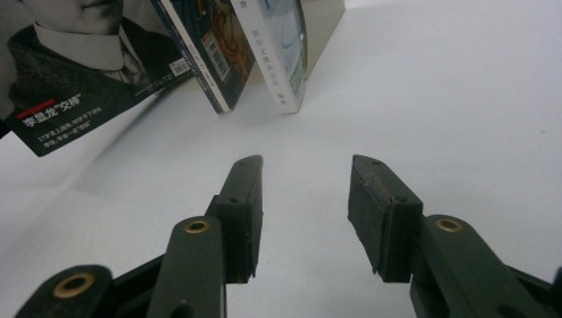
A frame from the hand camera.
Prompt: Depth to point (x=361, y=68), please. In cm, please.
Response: 24.4

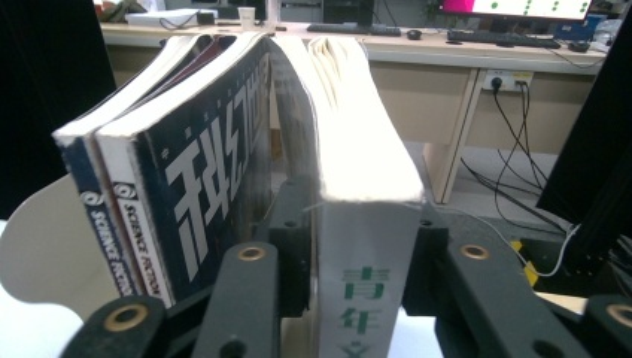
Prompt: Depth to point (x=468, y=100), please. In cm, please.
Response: 134.0

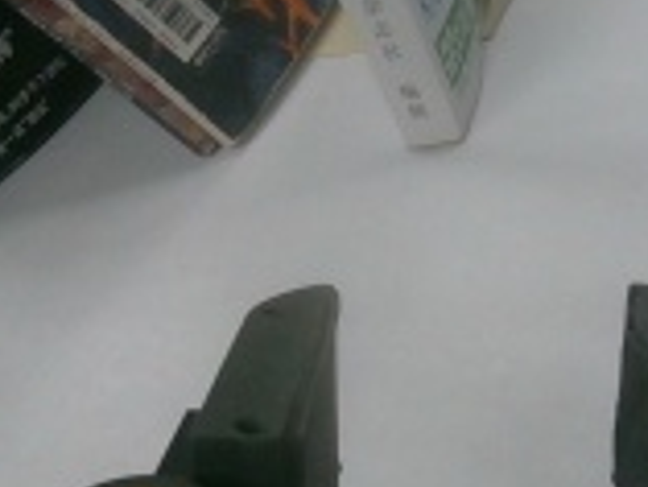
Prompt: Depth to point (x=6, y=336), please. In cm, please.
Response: 26.4

